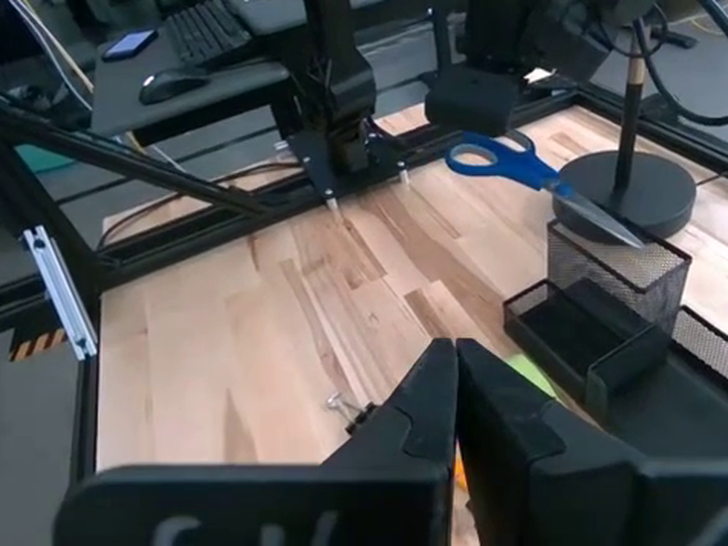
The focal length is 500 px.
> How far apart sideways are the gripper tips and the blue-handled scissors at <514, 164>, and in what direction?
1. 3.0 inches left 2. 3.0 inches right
2
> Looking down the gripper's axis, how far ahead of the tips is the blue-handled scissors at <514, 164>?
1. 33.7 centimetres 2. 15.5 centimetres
1
